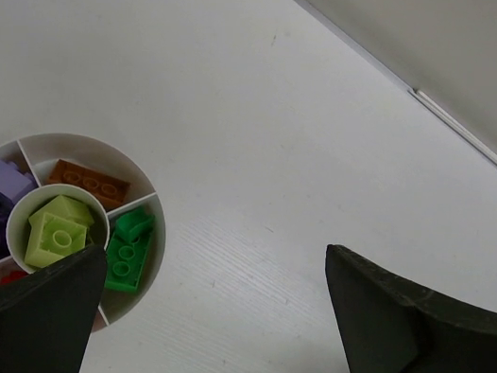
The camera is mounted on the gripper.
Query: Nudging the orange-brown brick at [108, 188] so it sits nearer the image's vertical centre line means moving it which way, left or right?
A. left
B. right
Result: B.
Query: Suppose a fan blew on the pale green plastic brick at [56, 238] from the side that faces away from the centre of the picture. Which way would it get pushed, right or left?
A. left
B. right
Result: B.
